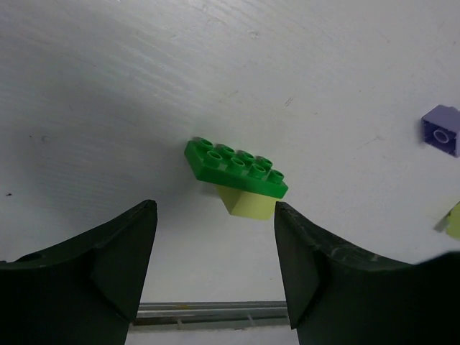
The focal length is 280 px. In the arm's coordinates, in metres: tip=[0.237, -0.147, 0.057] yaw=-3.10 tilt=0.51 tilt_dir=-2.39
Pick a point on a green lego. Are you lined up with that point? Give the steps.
Green lego: at (216, 164)
Spot straight below the gripper: (189, 166)
Error right in the picture ≈ 0.008 m
Error up in the picture ≈ 0.015 m
Picture right, in the arm's axes = (cos(yaw), sin(yaw)) = (cos(-3.10), sin(-3.10)) = (-0.999, -0.042)
Picture up, in the arm's axes = (-sin(yaw), cos(yaw)) = (0.042, -0.999)
Move = error right × picture right + error up × picture up = 0.008 × (-0.999, -0.042) + 0.015 × (0.042, -0.999) = (-0.007, -0.015) m
Goal = tip + move = (0.237, -0.147) + (-0.007, -0.015) = (0.230, -0.162) m
Distance to move = √((-0.007)² + (-0.015)²) = 0.017 m
Lined up (within 0.02 m)? 0.017 < 0.02, so yes
